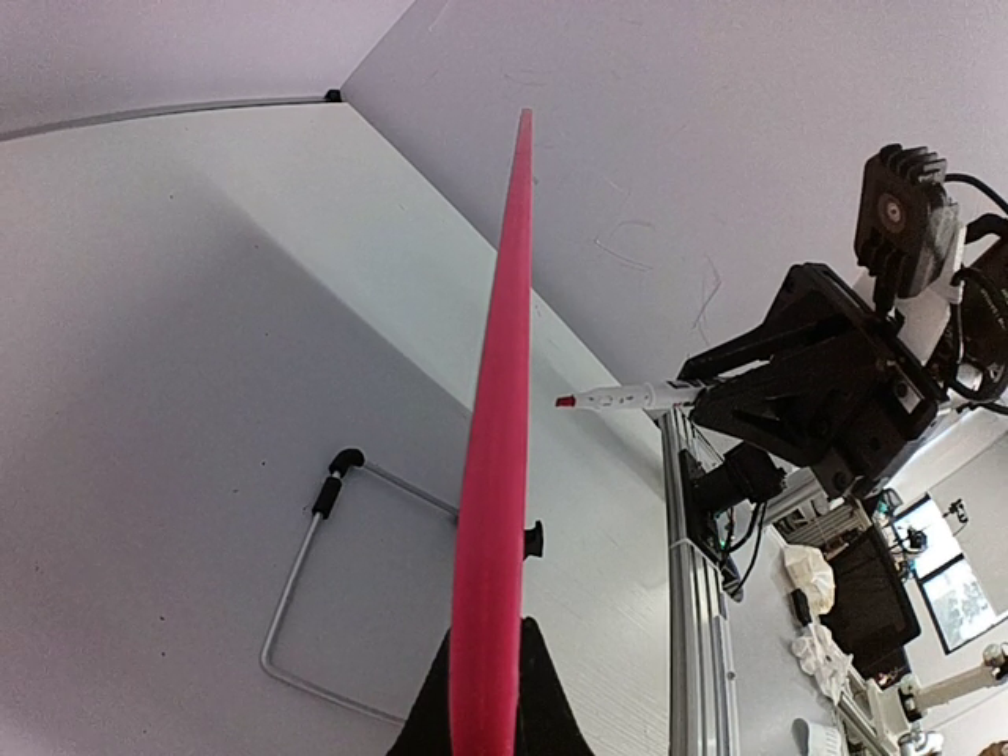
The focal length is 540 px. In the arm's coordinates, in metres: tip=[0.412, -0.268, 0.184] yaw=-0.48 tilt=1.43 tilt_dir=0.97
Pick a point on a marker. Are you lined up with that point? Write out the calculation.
Marker: at (649, 394)
Going straight down, the gripper lands at: (217, 740)
Gap right in the image ≈ 0.059 m
Gap up in the image ≈ 0.105 m
Image right, in the arm's axes = (cos(yaw), sin(yaw)) = (cos(-0.48), sin(-0.48)) = (0.887, -0.462)
Image up, in the arm's axes = (-sin(yaw), cos(yaw)) = (0.462, 0.887)
Move = gap right * image right + gap up * image up = 0.059 * (0.887, -0.462) + 0.105 * (0.462, 0.887) = (0.101, 0.066) m
New position = tip + move = (0.412, -0.268) + (0.101, 0.066) = (0.513, -0.202) m
Length of the move = sqrt(0.101^2 + 0.066^2) = 0.121 m
Lined up (within 0.02 m)? 0.121 >= 0.02, so no
